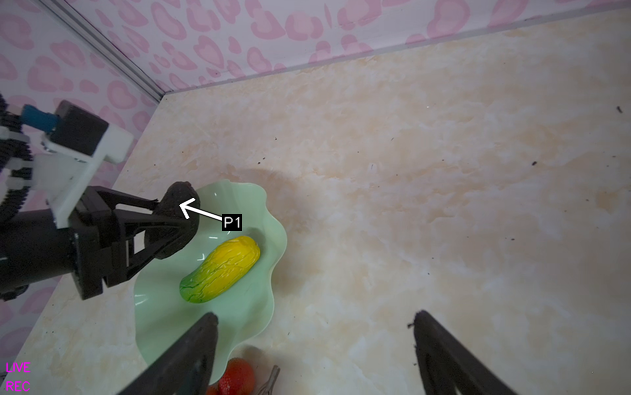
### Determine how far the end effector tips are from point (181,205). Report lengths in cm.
24.3 cm, roughly.

